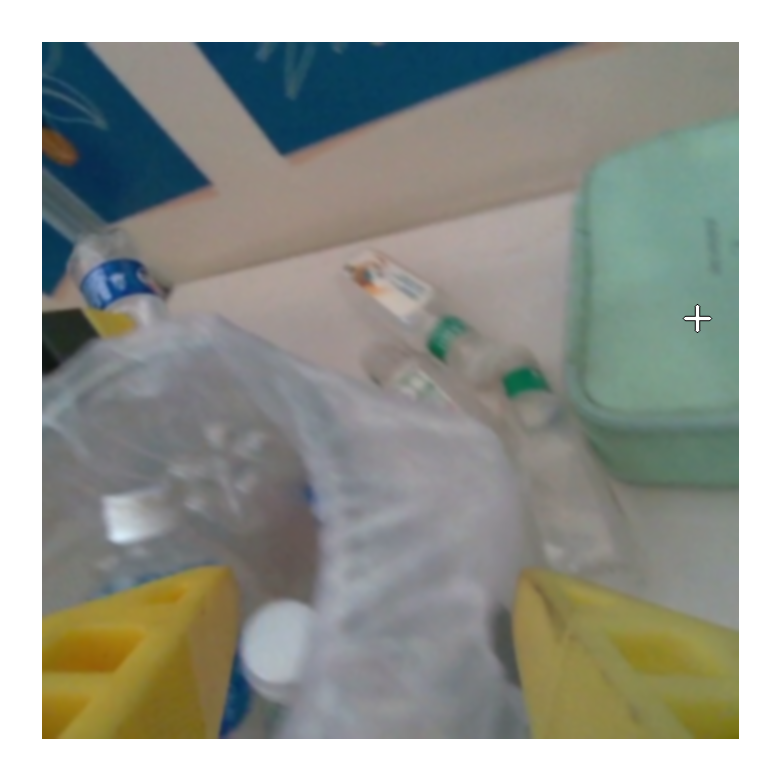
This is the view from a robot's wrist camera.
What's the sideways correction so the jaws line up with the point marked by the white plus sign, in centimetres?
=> right: 19.5 cm
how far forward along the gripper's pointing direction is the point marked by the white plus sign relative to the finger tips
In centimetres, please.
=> about 25.8 cm
